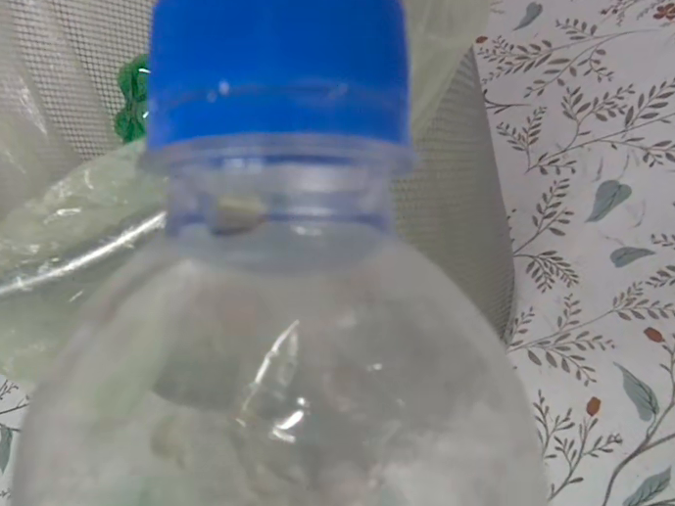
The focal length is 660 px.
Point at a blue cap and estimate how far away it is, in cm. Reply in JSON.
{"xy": [278, 38], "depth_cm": 7.0}
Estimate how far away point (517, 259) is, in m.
0.42
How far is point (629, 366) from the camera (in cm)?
36.4
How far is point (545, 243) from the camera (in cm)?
41.7
